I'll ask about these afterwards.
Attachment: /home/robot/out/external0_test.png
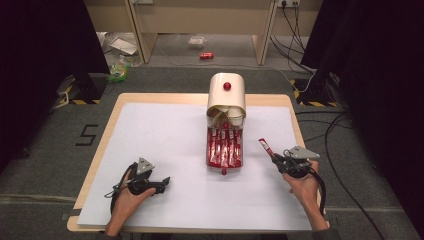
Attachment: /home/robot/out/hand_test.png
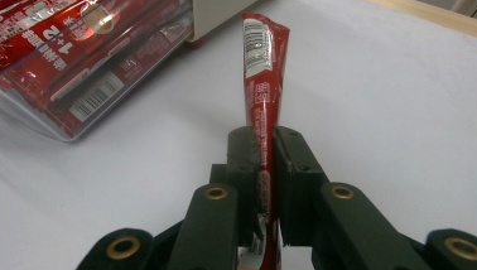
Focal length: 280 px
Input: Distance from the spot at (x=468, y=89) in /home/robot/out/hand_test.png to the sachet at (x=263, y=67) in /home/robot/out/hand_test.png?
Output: 21.2 centimetres
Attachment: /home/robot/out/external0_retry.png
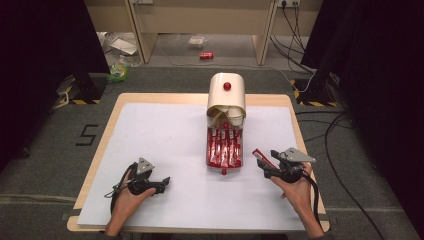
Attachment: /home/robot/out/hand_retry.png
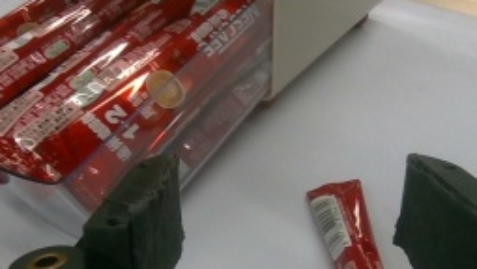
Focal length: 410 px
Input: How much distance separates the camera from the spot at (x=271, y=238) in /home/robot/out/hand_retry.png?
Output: 18.3 centimetres
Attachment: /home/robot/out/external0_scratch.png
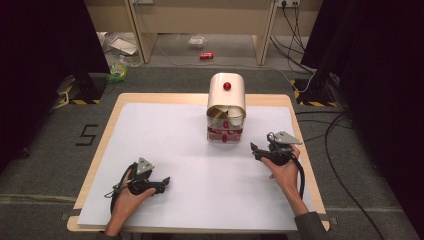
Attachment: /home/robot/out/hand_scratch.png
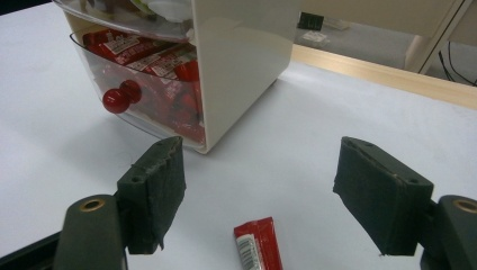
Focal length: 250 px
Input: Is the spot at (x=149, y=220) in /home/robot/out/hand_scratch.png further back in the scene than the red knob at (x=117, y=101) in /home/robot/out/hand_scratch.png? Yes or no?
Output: no
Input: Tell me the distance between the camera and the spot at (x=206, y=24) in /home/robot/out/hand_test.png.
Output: 20.7 centimetres
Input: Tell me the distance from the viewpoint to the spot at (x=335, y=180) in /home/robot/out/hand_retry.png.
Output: 20.6 centimetres
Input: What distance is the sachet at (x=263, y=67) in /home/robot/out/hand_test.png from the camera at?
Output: 11.1 centimetres
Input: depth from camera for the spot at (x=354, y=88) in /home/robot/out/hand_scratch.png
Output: 28.5 centimetres
